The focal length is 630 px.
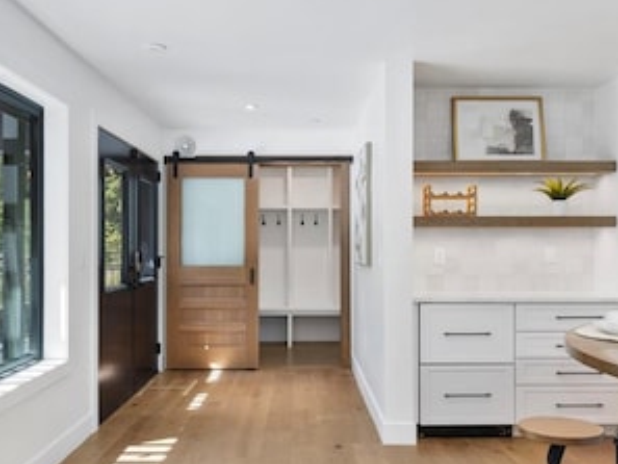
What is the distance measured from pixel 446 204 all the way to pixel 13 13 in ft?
9.95

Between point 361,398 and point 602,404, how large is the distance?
178 centimetres

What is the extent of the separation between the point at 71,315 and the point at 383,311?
6.24 ft

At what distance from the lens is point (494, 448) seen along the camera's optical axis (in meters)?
3.86

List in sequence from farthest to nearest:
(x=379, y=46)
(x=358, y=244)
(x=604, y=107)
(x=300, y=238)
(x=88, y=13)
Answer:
(x=300, y=238)
(x=358, y=244)
(x=604, y=107)
(x=379, y=46)
(x=88, y=13)

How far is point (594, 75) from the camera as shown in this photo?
439 centimetres

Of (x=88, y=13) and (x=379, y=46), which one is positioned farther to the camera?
(x=379, y=46)

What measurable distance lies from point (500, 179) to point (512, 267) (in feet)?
2.12

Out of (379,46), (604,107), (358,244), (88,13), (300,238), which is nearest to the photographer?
(88,13)

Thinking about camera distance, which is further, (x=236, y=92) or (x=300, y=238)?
(x=300, y=238)

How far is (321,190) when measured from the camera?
714cm

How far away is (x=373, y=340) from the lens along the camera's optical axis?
4617 millimetres

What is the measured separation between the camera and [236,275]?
19.7ft

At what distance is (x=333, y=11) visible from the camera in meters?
3.09

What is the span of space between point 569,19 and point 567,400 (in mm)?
2327

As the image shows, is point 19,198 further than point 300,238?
No

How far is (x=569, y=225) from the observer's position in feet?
14.4

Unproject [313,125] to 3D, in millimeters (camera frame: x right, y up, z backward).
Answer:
(39, 1022, -6108)

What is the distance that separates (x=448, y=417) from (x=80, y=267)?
97.6 inches

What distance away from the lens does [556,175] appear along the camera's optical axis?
15.2 ft

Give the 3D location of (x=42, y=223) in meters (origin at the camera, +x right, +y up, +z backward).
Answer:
(-1.52, 0.05, -3.58)

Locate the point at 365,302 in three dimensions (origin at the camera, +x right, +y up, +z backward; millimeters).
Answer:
(466, -591, -5258)

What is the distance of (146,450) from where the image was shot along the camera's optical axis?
3739mm
